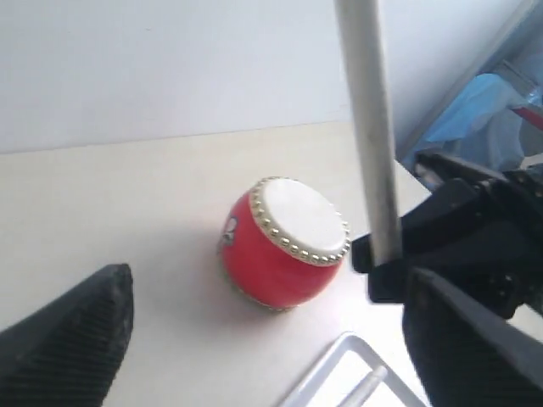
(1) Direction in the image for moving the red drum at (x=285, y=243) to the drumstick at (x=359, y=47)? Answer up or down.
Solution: Up.
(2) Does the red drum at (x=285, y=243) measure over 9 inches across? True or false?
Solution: False.
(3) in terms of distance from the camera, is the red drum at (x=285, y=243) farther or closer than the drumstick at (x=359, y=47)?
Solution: Farther.
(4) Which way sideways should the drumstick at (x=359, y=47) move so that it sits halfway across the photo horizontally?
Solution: Left.
